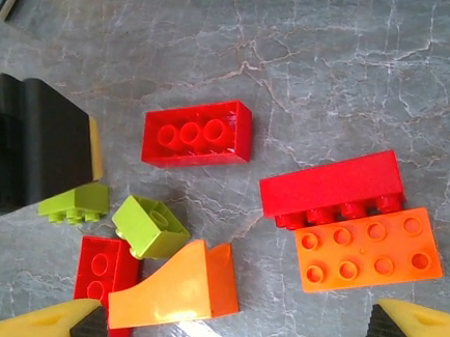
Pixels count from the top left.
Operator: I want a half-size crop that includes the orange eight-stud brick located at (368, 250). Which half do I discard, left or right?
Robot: left
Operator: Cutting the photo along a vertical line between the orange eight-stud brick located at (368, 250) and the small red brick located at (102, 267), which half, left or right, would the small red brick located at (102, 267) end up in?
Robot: left
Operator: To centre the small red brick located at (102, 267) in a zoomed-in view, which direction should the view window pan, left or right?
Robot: left
